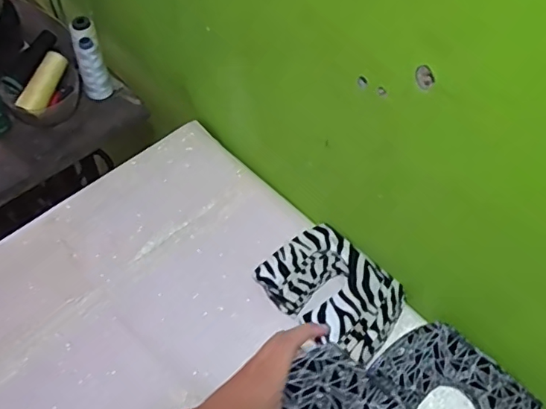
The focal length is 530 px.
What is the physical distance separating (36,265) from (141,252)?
0.468ft

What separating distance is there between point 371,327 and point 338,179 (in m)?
0.19

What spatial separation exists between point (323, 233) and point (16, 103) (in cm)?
53.4

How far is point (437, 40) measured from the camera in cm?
43.6

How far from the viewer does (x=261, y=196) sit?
2.656ft

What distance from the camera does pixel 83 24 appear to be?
853 millimetres

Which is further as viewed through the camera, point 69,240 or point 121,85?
point 121,85

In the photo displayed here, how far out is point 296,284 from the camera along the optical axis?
2.286ft

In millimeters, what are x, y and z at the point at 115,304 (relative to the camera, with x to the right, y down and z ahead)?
(-208, 131, 700)

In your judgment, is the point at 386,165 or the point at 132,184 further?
the point at 132,184

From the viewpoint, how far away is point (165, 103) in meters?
0.91

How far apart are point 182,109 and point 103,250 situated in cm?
29.0

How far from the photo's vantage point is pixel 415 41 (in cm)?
45.1

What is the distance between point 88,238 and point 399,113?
0.47m

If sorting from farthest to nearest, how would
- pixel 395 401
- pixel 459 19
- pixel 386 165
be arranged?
pixel 386 165
pixel 395 401
pixel 459 19

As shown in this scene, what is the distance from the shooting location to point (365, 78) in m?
0.53

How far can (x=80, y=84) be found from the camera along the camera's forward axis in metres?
0.90

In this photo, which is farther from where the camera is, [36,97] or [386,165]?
[36,97]

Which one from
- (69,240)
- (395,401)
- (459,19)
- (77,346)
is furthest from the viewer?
(69,240)

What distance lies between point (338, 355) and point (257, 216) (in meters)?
0.33

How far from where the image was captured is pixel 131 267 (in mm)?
729

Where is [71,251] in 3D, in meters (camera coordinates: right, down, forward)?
(-0.281, 0.065, 0.734)

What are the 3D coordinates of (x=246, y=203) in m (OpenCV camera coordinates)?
(-0.040, -0.003, 0.800)
